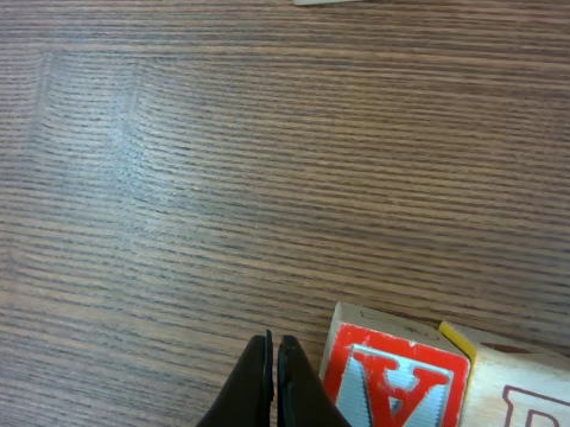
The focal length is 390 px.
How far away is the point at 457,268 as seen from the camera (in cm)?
11.3

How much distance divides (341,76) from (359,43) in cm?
1.2

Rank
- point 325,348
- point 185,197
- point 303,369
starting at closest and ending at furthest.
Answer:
point 303,369
point 325,348
point 185,197

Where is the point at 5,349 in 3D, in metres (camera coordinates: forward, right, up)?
(0.131, -0.098, -0.048)

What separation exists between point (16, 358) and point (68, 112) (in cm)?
8.8

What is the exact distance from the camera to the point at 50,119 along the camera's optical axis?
0.442ft

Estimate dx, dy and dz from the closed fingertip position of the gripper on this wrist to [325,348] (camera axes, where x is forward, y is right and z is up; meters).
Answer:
(0.010, 0.014, -0.002)

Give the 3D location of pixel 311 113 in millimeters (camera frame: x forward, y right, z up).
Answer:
(122, 8, 32)

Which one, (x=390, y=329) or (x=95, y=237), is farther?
(x=95, y=237)

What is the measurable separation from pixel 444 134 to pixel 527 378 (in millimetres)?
68

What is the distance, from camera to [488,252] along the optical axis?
0.113 meters

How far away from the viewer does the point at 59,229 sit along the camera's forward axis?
131 mm

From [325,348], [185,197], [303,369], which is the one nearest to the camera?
[303,369]

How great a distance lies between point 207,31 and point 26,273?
0.105 meters

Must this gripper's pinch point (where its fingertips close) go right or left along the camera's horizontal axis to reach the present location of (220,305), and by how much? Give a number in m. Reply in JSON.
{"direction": "left", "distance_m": 0.018}

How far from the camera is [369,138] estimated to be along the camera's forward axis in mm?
119

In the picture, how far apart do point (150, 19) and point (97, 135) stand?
1.75 inches

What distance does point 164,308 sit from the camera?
0.124 meters

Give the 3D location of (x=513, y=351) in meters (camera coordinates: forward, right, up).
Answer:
(0.088, 0.052, -0.031)

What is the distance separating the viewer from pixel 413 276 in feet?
0.377

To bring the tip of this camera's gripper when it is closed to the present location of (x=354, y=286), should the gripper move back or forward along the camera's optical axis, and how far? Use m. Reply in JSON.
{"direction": "forward", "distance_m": 0.022}

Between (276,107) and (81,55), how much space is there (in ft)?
0.244

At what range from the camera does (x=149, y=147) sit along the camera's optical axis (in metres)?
0.129

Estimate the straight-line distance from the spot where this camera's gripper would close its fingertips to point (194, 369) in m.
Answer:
0.040

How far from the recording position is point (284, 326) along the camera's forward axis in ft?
0.390
